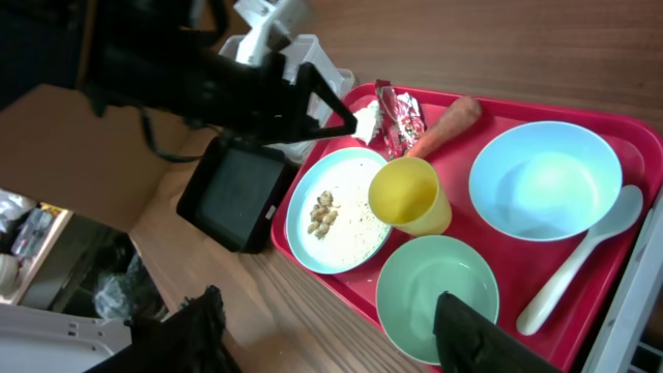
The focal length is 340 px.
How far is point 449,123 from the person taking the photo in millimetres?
408

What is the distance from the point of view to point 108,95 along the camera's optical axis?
0.224m

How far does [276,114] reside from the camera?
26.3 centimetres

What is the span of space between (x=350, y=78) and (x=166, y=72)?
0.401 meters

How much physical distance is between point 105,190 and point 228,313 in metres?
0.496

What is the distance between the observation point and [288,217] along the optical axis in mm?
523

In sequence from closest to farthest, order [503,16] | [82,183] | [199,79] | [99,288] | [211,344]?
[211,344]
[199,79]
[503,16]
[82,183]
[99,288]

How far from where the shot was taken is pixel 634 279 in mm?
204

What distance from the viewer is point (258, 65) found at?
0.272 metres

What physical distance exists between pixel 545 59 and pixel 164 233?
0.784 meters

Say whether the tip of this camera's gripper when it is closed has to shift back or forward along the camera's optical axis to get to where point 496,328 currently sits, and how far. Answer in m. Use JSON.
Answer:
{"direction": "back", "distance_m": 0.024}

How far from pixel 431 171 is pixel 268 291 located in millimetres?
312

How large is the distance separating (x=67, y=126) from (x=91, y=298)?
5.115 ft

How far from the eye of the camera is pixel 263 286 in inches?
20.55

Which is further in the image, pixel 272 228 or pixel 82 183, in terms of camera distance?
pixel 82 183

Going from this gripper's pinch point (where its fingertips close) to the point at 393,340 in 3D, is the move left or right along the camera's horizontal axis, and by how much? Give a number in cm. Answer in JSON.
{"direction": "right", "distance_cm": 6.3}

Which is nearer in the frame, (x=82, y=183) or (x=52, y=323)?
(x=52, y=323)

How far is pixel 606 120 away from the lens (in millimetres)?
326

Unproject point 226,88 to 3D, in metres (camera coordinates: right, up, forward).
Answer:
(-0.077, 0.073, 0.252)

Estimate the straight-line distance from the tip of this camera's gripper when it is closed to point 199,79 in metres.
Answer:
0.206

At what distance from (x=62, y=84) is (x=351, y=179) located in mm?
357

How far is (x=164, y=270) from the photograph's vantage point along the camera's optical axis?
708mm

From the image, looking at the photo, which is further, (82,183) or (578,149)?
(82,183)

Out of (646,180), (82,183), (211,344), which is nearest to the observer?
(211,344)

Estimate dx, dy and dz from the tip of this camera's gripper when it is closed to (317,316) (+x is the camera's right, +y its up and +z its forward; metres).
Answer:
(-0.014, -0.139, 0.349)

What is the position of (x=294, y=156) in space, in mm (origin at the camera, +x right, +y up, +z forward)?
(-57, 48, 571)

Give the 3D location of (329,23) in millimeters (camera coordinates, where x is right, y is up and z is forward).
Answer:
(4, 348, 720)
